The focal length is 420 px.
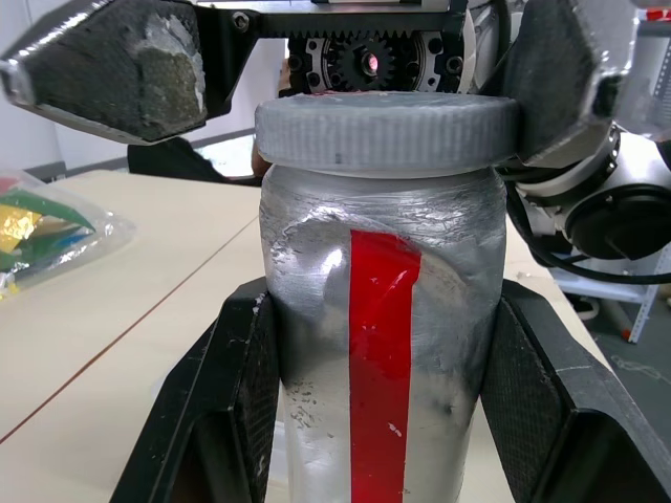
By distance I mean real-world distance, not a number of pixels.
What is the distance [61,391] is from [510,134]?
0.302 meters

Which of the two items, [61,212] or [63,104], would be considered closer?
[63,104]

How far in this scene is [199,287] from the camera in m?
0.390

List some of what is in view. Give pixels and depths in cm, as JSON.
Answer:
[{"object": "silvery jar", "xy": [382, 346], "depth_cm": 7.3}, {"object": "grey ribbed lid", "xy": [388, 131], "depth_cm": 6.0}]

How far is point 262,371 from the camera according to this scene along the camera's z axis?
75 millimetres

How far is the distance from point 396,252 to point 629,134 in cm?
24.7

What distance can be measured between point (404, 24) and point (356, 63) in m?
0.019

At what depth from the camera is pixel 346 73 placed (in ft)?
0.449

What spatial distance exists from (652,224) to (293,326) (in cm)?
24.0

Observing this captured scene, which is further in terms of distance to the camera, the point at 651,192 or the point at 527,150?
the point at 651,192

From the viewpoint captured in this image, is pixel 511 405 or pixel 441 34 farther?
pixel 441 34

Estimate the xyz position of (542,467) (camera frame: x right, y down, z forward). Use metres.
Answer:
(0.031, 0.032, 0.061)

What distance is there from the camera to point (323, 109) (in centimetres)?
6.2

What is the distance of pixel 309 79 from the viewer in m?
0.139

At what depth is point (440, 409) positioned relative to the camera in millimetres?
79

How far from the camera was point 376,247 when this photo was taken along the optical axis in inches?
2.66

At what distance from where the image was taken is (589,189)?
0.232 metres

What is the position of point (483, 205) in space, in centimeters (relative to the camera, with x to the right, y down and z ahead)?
(2.5, -0.8, 6.9)
